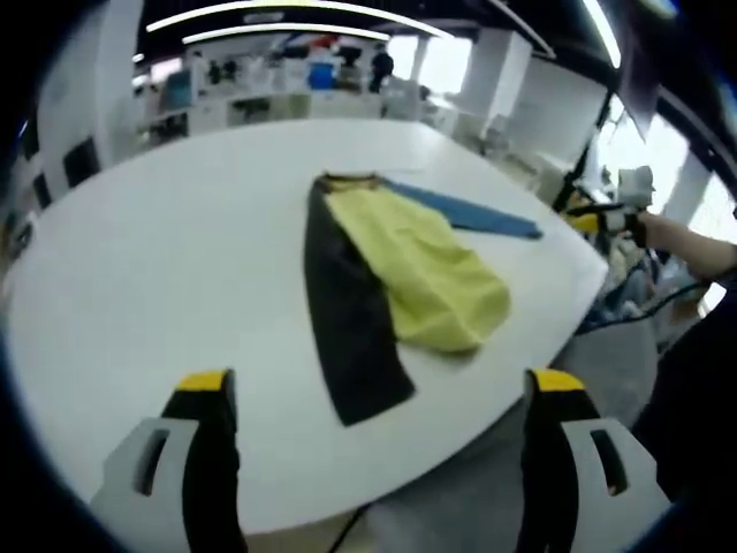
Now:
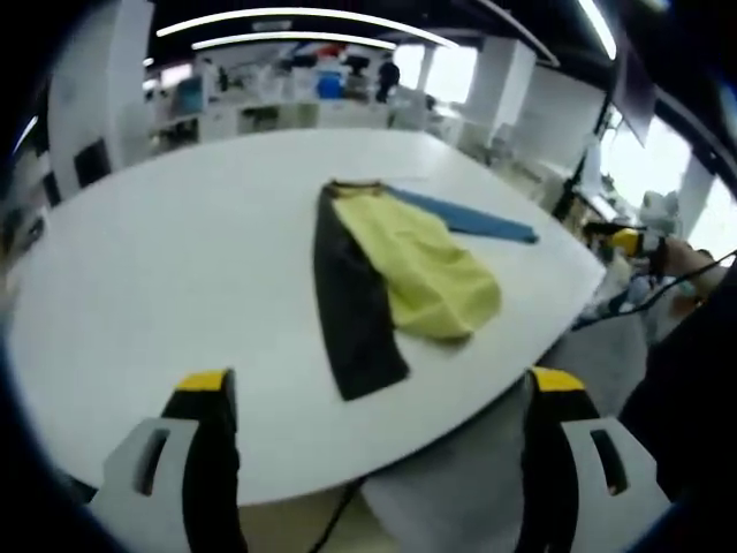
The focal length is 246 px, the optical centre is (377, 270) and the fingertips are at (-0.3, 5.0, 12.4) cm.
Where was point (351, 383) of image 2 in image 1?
[350, 405]
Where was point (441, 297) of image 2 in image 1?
[448, 306]
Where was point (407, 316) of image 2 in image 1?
[410, 327]
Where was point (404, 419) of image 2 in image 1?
[410, 443]
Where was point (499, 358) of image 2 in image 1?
[507, 369]
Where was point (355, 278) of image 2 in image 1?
[350, 282]
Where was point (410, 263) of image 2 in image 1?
[413, 266]
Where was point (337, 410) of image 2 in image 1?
[337, 434]
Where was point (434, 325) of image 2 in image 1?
[441, 337]
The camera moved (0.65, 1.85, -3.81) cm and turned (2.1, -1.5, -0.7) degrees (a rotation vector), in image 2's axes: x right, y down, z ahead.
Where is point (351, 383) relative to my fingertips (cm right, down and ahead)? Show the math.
Same point in image 1: (350, 405)
Lens distortion: too large to triangulate
Depth by eye ≈ 25.8 cm
Right of the camera ≈ -3.0 cm
Down from the camera ≈ 12.8 cm
From the fingertips = (right, down, depth) - fingertips = (-3.0, 12.8, 25.8) - (-0.3, 5.0, 12.4) = (-2.7, 7.8, 13.4) cm
Would closing now pinch that exact spot? no
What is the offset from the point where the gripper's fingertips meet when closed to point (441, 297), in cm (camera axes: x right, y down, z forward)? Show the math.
Same point in image 1: (448, 306)
Lens distortion: small
Without the rotation = (448, 306) rotated by (-2.1, 1.5, 0.7) degrees = (455, 317)
Parallax in y = 317 - 297 = 20 px
Pixels from centre = 317 - 270 = 47 px
Depth = (focal length · move down - pixels from centre · move ahead) / parallax = (246 · 1.85 - 47 · (-3.81)) / 20 = (455.1 - (-179.07)) / 20 = 634.17 / 20 = 31.7 cm
Right of the camera ≈ 8.5 cm
Down from the camera ≈ 3.6 cm
From the fingertips = (right, down, depth) - fingertips = (8.5, 3.6, 31.7) - (-0.3, 5.0, 12.4) = (8.8, -1.4, 19.3) cm
Would closing now pinch that exact spot? no
